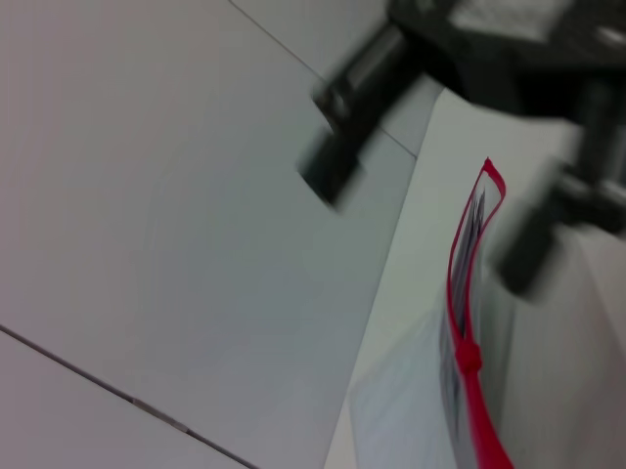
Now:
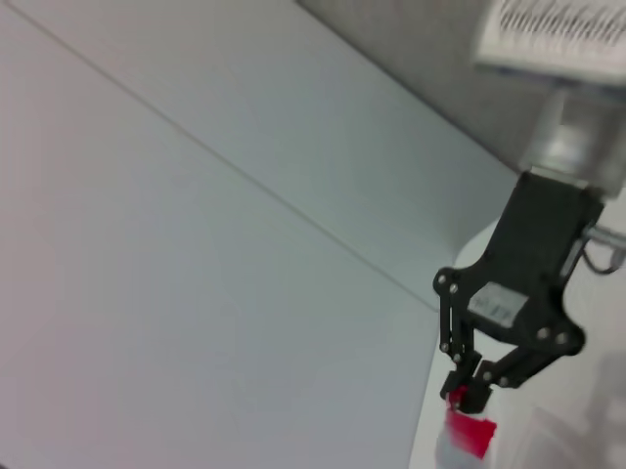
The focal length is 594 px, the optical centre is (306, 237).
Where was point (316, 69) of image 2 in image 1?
out of view
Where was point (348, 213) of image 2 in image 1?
[322, 37]
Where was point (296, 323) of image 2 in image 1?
[261, 152]
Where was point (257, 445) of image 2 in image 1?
[217, 272]
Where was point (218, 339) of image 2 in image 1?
[173, 160]
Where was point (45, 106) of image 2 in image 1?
out of view
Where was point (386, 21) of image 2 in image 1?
out of view
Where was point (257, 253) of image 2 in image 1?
[218, 70]
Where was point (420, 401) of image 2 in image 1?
[389, 240]
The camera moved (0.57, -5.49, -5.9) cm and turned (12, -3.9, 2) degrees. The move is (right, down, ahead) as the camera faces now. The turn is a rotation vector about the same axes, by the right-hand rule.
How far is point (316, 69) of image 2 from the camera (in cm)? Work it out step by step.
In image 1: out of view, so can't triangulate
Estimated depth ≈ 91.1 cm
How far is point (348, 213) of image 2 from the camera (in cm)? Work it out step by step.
In image 1: (322, 37)
Lens distortion: small
Without the rotation = (322, 37) rotated by (-12, 3.9, -2) degrees = (356, 167)
Disparity in y = 167 − 213 = -46 px
Pixels from centre = 167 − 237 = -70 px
Depth = (focal length × move down − pixels from centre × move ahead) / disparity = (594 × (-5.49) − (-70) × (-5.9)) / (-46) = (-3261.06 − 413) / (-46) = -3674.06 / (-46) = 79.9 cm
